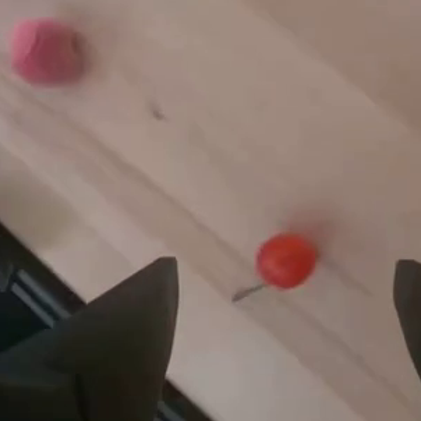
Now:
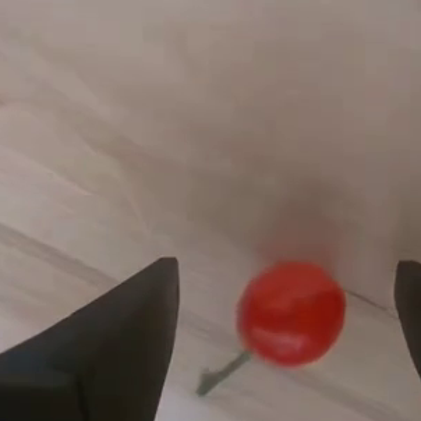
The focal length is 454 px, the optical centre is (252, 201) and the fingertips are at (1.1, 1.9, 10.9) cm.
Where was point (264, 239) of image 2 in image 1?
[282, 217]
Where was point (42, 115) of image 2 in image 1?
[182, 129]
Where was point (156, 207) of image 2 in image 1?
[227, 188]
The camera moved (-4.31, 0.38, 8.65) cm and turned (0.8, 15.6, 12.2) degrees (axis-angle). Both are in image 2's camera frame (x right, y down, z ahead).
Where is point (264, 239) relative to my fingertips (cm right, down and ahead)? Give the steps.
Match in image 1: (282, 217)
Lens distortion: small
Without the rotation = (282, 217) rotated by (-0.8, -15.6, -12.2) degrees = (161, 230)
Disparity in x = 161 - 264 = -103 px
Pixels from centre = 161 - 252 = -91 px
Depth = (focal length * move right - pixels from centre * move ahead) / disparity = (454 * (-4.31) - (-91) * 8.65) / (-103) = (-1956.74 - (-787.15)) / (-103) = -1169.59 / (-103) = 11.4 cm
Right of the camera = (x - centre x) * depth / focal length = (264 - 252) * 11.4 / 454 = 0.3 cm
Down from the camera = (y - centre y) * depth / focal length = (239 - 201) * 11.4 / 454 = 1.0 cm
Offset = (right, down, depth) - fingertips = (0.3, 1.0, 11.4) - (1.1, 1.9, 10.9) = (-0.8, -0.9, 0.5) cm
Would the fingertips close on that exact spot? maybe
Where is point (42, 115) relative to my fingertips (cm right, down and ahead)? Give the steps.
Match in image 1: (182, 129)
Lens distortion: small
Without the rotation = (182, 129) rotated by (-0.8, -15.6, -12.2) degrees = (33, 161)
Disparity in y = 161 - 115 = 46 px
Pixels from centre = 161 - 201 = -40 px
Depth = (focal length * move down - pixels from centre * move ahead) / disparity = (454 * 0.38 - (-40) * 8.65) / 46 = (172.52 - (-346)) / 46 = 518.52 / 46 = 11.3 cm
Right of the camera = (x - centre x) * depth / focal length = (42 - 252) * 11.3 / 454 = -5.2 cm
Down from the camera = (y - centre y) * depth / focal length = (115 - 201) * 11.3 / 454 = -2.1 cm
Offset = (right, down, depth) - fingertips = (-5.2, -2.1, 11.3) - (1.1, 1.9, 10.9) = (-6.3, -4.0, 0.4) cm
Would the fingertips close on that exact spot? no
